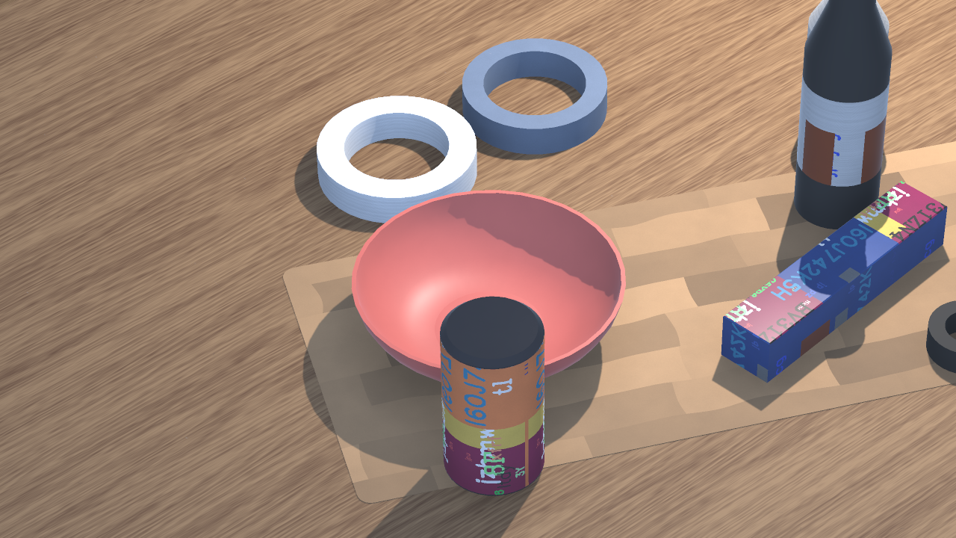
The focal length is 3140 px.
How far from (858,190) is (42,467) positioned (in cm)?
60.1

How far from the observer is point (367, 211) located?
2.24m

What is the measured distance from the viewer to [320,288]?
2.19m

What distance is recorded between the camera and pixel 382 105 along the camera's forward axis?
230.1 cm

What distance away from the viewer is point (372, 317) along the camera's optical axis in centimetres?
212.4

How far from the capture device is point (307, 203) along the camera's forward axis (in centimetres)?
225.7

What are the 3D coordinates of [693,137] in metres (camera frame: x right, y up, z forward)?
(0.158, 0.097, 2.307)

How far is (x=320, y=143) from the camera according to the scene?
2269 mm

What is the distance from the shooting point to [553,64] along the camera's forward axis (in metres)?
2.35

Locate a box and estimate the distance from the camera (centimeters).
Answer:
(833, 281), 213.2 centimeters

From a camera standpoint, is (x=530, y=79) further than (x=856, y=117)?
Yes

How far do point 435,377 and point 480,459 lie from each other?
85mm

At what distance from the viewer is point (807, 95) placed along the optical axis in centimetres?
216.8

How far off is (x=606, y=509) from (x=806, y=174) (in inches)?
12.74

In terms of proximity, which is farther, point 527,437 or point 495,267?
point 495,267

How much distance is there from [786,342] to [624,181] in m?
0.23

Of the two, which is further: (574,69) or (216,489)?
(574,69)

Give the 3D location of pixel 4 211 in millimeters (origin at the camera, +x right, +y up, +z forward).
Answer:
(-340, 41, 2255)
